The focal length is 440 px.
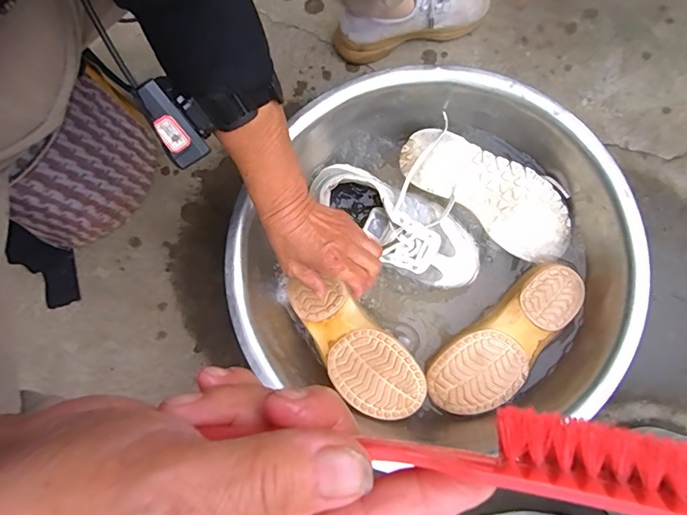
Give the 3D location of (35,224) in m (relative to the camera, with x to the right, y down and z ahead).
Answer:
(-0.393, -0.042, 0.590)

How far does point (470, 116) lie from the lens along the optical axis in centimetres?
58.2

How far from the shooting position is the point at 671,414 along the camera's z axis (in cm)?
56.3

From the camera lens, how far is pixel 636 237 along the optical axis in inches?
18.46

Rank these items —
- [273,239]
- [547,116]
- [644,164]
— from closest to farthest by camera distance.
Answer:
[273,239] < [547,116] < [644,164]

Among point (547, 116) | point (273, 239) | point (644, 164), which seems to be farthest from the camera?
point (644, 164)

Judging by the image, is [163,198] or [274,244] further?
[163,198]

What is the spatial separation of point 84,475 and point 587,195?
56.1cm

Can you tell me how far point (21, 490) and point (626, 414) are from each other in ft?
2.186

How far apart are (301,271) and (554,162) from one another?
354mm

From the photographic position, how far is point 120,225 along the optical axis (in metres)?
0.693

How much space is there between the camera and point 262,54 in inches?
14.37

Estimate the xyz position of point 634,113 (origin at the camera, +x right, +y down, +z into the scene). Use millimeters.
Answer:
(441, -219, 636)

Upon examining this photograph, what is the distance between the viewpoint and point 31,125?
355mm

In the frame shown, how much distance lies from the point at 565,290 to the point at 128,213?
623 mm

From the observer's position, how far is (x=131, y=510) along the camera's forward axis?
0.097 meters

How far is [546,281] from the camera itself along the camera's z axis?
51.6cm

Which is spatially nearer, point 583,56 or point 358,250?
point 358,250

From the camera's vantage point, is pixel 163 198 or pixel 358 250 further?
pixel 163 198

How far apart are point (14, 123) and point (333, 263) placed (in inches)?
10.61

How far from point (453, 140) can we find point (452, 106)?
0.055 m

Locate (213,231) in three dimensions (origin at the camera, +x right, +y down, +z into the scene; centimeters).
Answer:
(-19.3, -4.0, 67.3)

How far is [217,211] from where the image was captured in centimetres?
67.9
